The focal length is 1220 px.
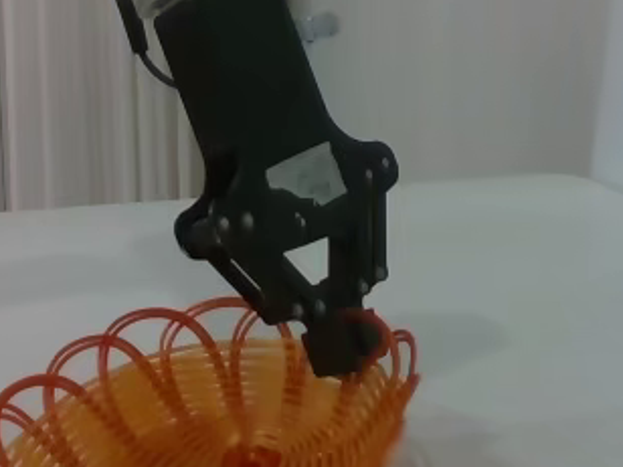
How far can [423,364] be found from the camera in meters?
0.505

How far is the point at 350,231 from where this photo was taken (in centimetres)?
37.2

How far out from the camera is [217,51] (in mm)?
352

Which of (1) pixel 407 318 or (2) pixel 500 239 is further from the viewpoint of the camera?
(2) pixel 500 239

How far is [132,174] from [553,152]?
2.574 feet

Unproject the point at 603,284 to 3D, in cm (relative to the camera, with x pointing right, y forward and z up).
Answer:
(14.5, 60.9, -2.5)

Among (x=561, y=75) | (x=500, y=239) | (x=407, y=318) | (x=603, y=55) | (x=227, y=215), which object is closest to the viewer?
(x=227, y=215)

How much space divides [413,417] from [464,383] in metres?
0.038

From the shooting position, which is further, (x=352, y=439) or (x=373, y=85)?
(x=373, y=85)

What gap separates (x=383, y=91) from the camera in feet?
5.044

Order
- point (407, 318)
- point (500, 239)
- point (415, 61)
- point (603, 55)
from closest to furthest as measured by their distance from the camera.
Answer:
point (407, 318)
point (500, 239)
point (603, 55)
point (415, 61)

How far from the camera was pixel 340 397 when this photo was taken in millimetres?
395

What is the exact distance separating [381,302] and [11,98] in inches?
45.74

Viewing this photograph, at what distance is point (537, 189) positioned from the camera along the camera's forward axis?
791mm

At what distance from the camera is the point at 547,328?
0.549 meters

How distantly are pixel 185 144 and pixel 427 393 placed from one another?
134.6 cm

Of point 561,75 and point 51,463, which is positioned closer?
point 51,463

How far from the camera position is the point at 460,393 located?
1.570ft

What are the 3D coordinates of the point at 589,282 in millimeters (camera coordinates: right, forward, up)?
(138, 612, -24)

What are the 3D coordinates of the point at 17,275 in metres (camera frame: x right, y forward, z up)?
(-0.145, 0.602, -0.021)

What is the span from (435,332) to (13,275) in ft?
0.696

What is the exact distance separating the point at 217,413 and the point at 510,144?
85.0cm

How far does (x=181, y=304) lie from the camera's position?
56.8cm
